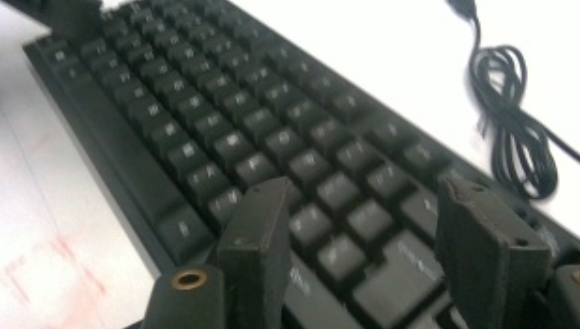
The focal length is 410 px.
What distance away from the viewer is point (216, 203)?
0.17 m

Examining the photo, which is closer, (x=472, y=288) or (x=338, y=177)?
(x=472, y=288)

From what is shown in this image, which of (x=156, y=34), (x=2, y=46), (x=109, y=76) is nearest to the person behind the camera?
(x=109, y=76)

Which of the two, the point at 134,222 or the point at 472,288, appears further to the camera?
the point at 134,222

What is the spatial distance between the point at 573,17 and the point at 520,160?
17.4cm

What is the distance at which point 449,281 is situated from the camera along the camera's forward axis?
92 mm

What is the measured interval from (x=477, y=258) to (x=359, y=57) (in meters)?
0.21

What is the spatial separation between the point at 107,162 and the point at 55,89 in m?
0.08

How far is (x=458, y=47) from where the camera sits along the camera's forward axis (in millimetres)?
266

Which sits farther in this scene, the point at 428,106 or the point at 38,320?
the point at 428,106

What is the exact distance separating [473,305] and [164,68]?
209mm

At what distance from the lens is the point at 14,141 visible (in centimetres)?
23.8

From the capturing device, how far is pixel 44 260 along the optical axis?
0.601 feet

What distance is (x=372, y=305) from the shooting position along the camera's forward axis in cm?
13.2

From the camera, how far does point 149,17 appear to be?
27.9 cm

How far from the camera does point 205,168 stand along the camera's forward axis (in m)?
0.18

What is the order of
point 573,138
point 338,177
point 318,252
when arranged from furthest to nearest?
point 573,138, point 338,177, point 318,252

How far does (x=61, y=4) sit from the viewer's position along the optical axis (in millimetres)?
175

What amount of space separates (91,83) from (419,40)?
20.5 cm

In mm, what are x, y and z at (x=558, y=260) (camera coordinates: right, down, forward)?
(96, 34, 135)

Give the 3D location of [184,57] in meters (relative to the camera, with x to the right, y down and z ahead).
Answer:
(-0.059, -0.061, 0.243)

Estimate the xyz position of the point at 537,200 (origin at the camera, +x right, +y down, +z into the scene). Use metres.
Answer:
(0.108, 0.015, 0.167)

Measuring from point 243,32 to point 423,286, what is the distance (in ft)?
0.61
